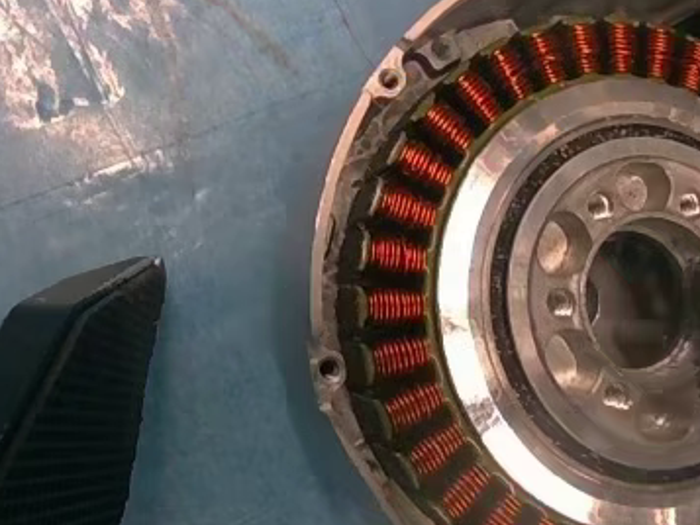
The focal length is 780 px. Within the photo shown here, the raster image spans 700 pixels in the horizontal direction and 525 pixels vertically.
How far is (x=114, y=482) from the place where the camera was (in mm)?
84

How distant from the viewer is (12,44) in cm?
11.1

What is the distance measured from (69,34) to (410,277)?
0.207 ft

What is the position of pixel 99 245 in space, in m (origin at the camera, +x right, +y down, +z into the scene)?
(-0.037, -0.002, 0.112)

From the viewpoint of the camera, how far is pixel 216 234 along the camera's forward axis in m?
0.12

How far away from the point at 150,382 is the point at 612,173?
7.1cm

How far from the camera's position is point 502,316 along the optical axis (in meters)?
0.10

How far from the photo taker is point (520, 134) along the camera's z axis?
104 millimetres

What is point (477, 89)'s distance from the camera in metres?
0.10

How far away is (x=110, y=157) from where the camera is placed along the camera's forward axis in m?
0.11

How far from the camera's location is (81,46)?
0.11 meters

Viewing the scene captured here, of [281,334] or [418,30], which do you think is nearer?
[418,30]

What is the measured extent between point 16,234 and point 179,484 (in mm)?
43

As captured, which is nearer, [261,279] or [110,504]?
[110,504]

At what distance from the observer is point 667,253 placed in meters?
0.10

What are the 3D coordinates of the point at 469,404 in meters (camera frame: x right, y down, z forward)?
(0.015, 0.018, 0.102)

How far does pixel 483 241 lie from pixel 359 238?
1.6 cm

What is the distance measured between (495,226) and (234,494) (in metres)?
0.06

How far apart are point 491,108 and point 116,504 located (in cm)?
6.7

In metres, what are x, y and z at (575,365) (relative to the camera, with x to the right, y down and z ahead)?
(0.028, 0.013, 0.099)
